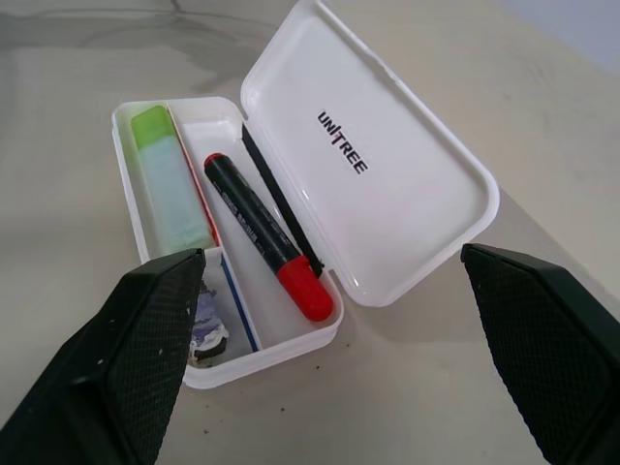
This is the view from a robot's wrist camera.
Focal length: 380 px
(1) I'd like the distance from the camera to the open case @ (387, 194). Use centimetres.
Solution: approx. 18.1 centimetres
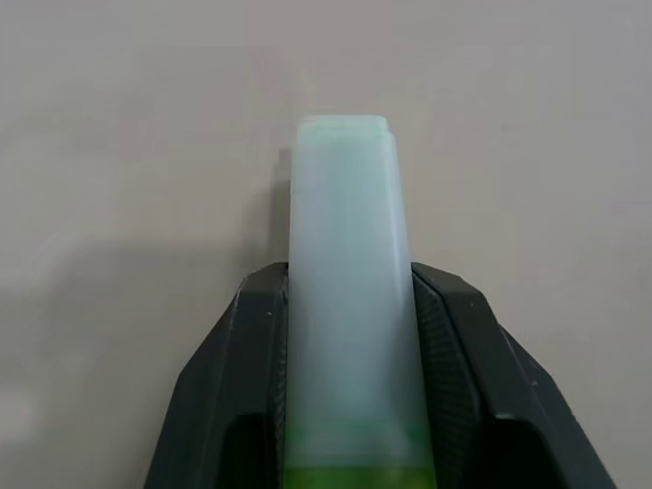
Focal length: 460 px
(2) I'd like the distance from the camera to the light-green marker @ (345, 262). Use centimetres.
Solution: approx. 8.8 centimetres
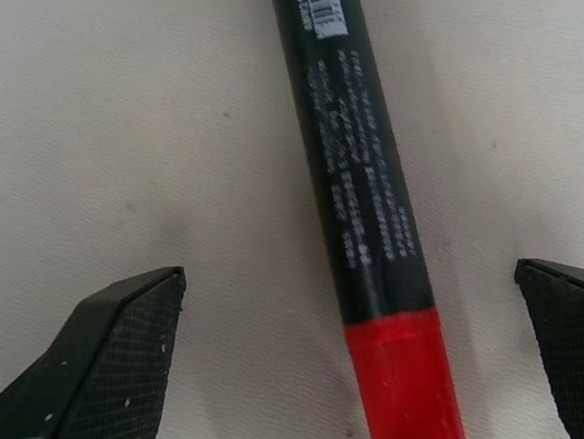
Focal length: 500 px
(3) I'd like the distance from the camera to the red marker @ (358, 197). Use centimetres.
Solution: approx. 9.1 centimetres
